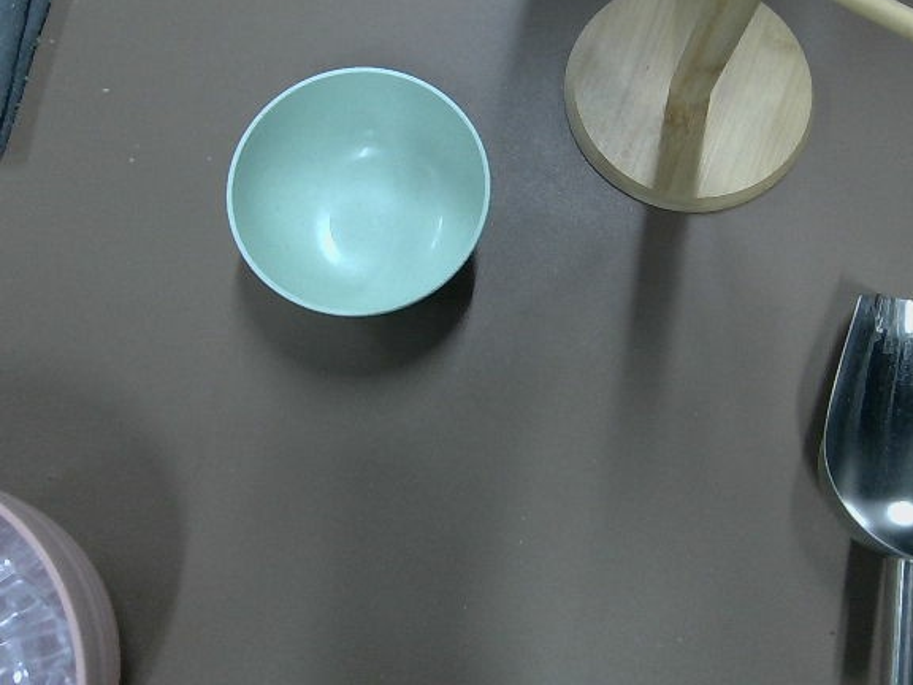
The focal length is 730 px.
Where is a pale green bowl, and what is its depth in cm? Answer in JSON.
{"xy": [357, 194], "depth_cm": 42.3}
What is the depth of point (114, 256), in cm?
42.3
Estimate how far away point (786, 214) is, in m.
0.432
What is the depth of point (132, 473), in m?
0.396
